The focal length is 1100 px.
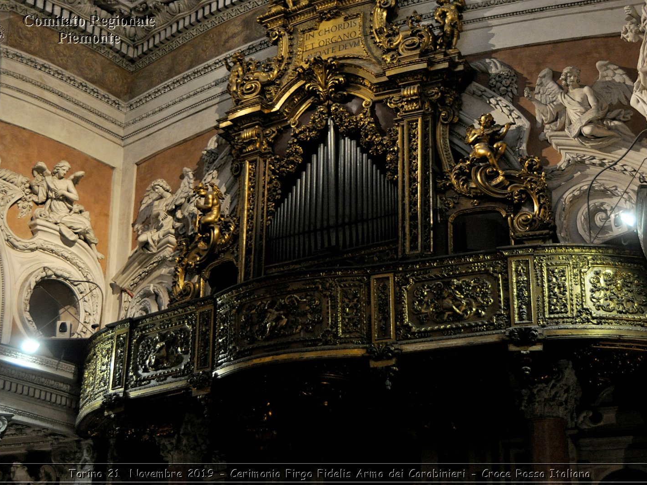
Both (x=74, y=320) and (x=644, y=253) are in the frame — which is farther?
(x=74, y=320)

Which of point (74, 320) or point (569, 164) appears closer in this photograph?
point (569, 164)

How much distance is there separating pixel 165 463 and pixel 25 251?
3648 millimetres

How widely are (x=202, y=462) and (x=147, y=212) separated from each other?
4717 mm

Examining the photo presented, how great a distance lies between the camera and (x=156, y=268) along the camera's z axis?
16.0 metres

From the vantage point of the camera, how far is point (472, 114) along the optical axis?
1393cm

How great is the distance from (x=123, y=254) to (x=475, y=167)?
604 cm

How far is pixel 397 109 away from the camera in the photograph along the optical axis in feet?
45.7

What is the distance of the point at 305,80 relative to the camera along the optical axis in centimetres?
1481

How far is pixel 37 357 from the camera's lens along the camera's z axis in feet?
47.6

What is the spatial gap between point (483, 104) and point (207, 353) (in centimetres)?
468

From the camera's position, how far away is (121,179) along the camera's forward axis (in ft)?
56.9

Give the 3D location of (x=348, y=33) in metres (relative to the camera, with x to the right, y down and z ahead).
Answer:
(0.34, -2.82, 14.84)

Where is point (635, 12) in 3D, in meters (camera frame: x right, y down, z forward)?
(3.67, -2.70, 12.94)

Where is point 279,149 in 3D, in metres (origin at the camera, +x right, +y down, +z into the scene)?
(-0.59, -1.26, 14.86)

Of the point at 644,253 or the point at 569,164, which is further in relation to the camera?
the point at 569,164

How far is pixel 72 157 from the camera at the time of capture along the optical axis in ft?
55.4

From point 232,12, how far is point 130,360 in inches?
238

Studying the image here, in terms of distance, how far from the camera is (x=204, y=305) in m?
13.0

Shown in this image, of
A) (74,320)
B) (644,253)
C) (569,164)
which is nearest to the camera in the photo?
(644,253)

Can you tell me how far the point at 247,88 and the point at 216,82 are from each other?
5.04 ft

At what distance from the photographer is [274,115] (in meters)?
14.9

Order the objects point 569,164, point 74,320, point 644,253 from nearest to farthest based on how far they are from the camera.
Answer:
point 644,253 → point 569,164 → point 74,320
